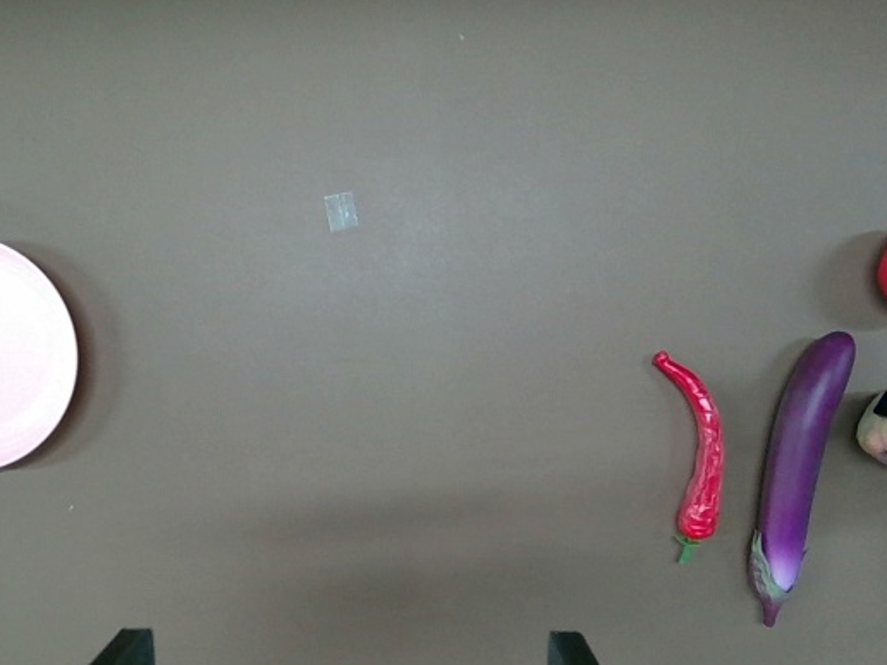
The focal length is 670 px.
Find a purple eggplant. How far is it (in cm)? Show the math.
Position in the image: (812, 396)
Opposite edges: (759, 600), (828, 334)
Apparent size = √((828 − 759)² + (600 − 334)²) = 275 px
Real size ≈ 22.6 cm
Distance = focal length × real size / apparent size = 670 × 22.6 / 275 = 55.1 cm
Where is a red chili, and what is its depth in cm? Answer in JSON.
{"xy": [697, 519], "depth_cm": 54.4}
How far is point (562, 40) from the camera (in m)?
0.542
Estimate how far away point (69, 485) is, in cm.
58.6
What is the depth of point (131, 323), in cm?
57.3
